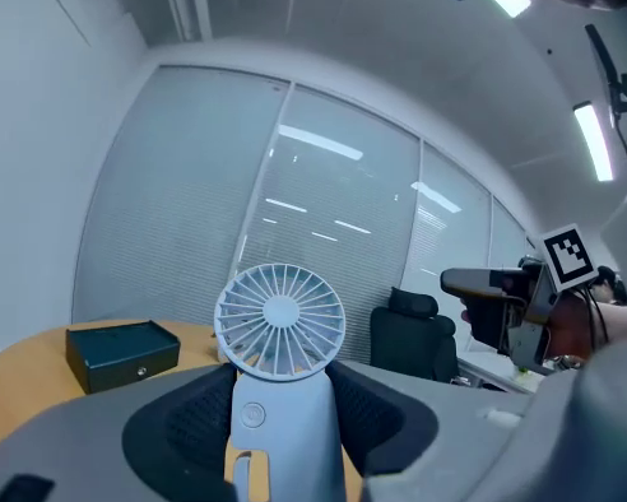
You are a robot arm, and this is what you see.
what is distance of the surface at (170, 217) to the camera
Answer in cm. 95.2 centimetres.
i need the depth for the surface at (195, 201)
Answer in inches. About 39.4 inches from the camera.
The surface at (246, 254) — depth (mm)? Roughly 1068 millimetres.
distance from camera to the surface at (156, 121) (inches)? It's roughly 36.9 inches from the lens.
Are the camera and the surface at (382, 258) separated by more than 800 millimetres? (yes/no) yes
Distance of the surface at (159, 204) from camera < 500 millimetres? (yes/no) no
